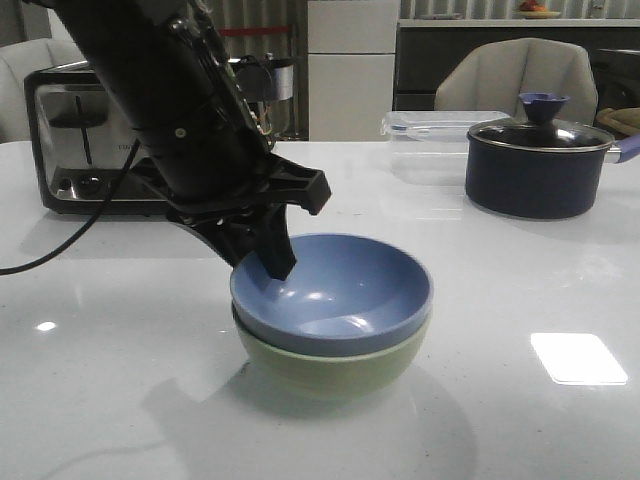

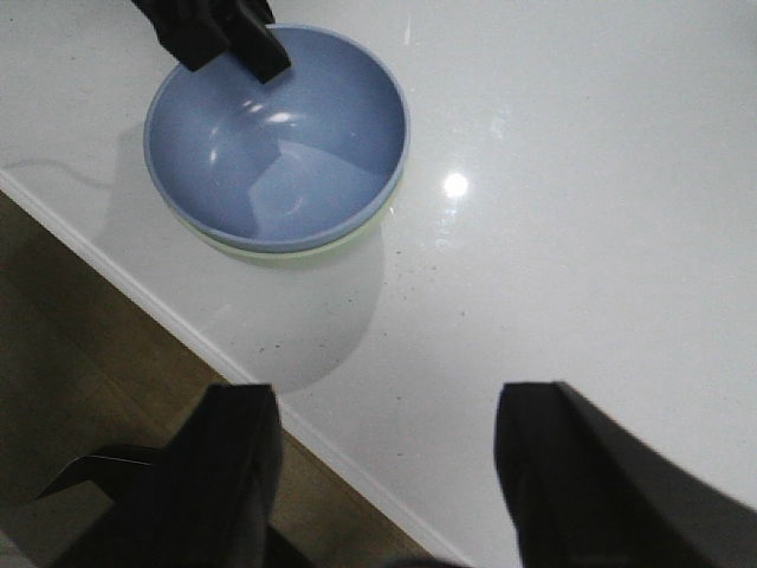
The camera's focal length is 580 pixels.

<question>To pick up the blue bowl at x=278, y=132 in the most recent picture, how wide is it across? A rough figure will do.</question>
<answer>0.13 m.</answer>
